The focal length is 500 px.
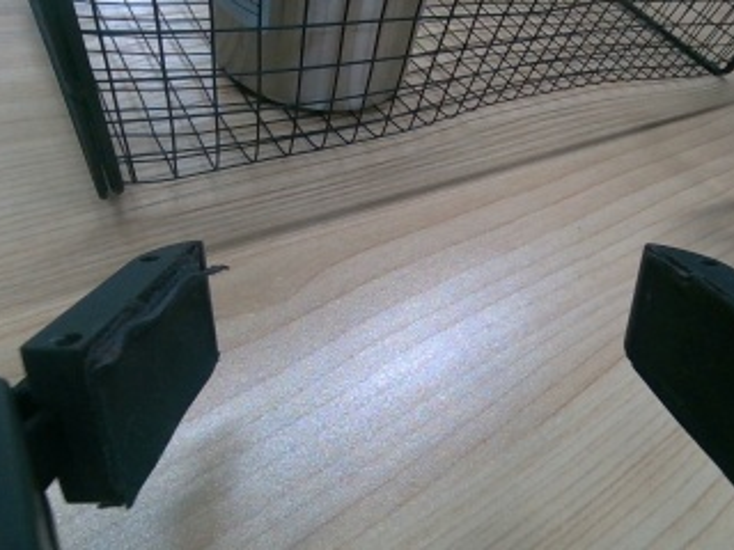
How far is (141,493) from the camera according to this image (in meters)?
0.117

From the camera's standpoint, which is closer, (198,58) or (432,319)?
(432,319)

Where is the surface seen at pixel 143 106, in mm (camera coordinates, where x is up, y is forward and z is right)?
(64, 194, -85)

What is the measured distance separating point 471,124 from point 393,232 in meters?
0.082

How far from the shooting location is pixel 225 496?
119 millimetres

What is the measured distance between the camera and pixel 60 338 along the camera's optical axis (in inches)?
2.62

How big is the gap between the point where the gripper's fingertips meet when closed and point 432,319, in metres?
0.056

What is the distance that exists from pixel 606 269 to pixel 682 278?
12.3 centimetres

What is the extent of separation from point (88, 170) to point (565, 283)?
171 mm

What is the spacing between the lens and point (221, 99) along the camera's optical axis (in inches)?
8.14

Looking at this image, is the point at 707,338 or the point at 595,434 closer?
the point at 707,338

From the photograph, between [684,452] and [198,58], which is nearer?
[684,452]

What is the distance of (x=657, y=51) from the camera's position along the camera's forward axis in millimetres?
316

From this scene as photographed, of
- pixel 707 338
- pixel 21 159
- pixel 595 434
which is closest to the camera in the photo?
pixel 707 338

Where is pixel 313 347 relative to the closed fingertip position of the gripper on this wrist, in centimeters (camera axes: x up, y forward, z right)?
(-2.6, 3.9, -2.5)

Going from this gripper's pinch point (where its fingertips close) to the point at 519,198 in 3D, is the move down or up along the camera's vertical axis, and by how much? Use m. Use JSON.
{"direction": "up", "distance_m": 0.027}

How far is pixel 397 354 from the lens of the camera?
0.150 meters

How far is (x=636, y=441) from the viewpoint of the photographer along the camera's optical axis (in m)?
0.145

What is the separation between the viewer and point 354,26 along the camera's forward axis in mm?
180

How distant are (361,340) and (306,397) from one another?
0.024 meters

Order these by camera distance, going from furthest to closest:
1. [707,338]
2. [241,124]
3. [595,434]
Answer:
[241,124], [595,434], [707,338]

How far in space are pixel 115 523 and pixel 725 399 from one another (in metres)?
0.121

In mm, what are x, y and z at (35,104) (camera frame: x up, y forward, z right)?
(62, 187, -121)

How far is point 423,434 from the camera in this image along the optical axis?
0.136 metres

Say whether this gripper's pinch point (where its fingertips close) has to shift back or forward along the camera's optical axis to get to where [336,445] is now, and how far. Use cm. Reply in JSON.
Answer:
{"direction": "forward", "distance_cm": 2.3}

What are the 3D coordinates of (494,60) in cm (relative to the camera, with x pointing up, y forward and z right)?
(11.6, 26.6, 6.9)
